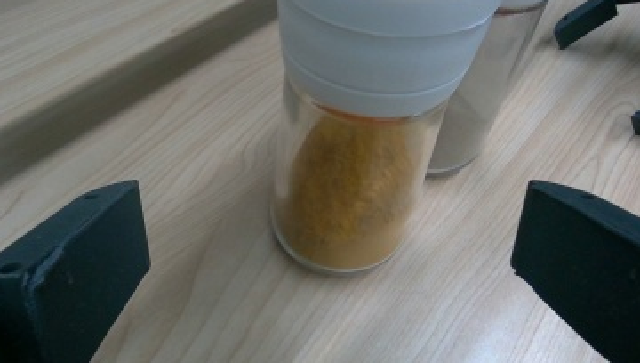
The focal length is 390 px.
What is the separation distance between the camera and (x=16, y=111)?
0.20 meters

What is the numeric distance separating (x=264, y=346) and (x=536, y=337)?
100 millimetres

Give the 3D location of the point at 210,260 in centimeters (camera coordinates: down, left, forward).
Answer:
(3.2, 4.4, 15.4)

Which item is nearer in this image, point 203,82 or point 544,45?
point 203,82

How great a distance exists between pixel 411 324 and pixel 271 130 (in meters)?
0.12

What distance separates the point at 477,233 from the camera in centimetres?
17.0

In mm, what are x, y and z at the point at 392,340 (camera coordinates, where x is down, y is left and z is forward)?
(58, -26, 140)

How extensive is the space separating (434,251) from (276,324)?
0.07m

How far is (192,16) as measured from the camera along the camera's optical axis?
0.27 meters

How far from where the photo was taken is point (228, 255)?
15.6 cm

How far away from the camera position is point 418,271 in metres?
0.16

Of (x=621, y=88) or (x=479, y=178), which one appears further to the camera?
(x=621, y=88)

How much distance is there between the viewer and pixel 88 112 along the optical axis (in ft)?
0.67

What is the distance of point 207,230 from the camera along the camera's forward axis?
0.16 m

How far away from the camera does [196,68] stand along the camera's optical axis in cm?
23.3

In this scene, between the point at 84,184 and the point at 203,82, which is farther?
the point at 203,82

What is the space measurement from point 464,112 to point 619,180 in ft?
0.29

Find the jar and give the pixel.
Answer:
[358,157]
